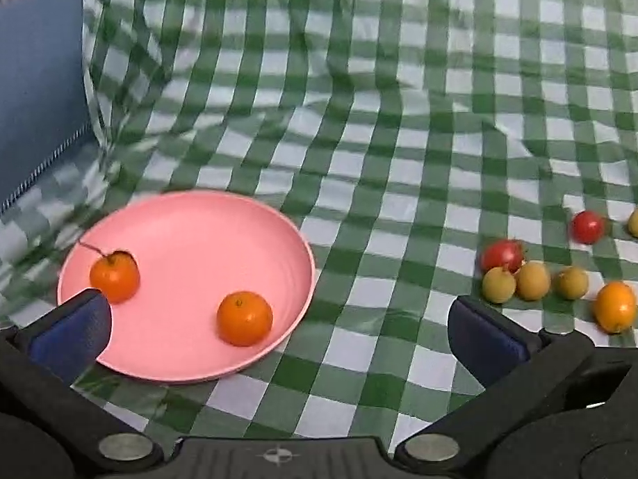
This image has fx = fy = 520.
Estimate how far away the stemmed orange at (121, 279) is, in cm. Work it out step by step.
Real size: about 3.9 cm
Opposite edges: (97, 258), (136, 291)
Size in the image = sqrt((136 - 97)^2 + (291 - 258)^2) = 51 px
Distance = focal length * real size / size in the image = 520 * 3.9 / 51 = 39.8 cm
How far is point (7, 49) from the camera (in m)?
0.47
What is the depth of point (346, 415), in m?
0.30
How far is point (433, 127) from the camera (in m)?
0.56
